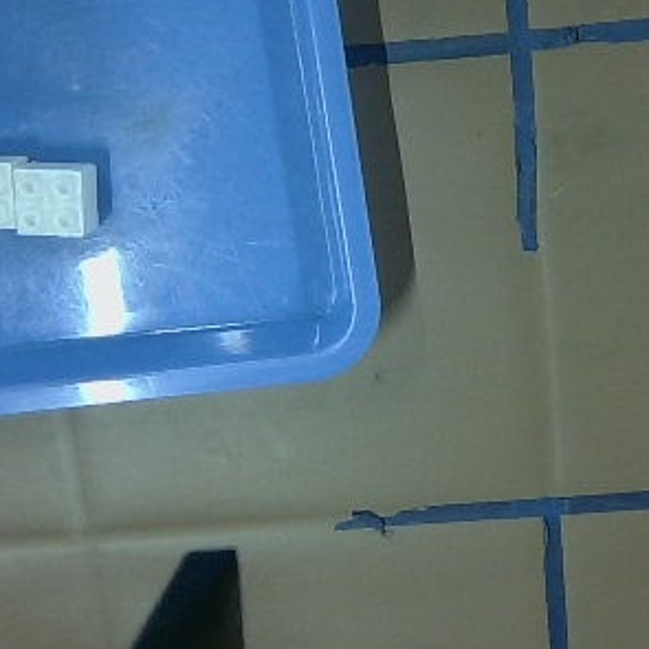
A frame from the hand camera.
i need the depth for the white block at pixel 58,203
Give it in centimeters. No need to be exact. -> 48cm
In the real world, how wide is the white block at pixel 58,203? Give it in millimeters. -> 36mm
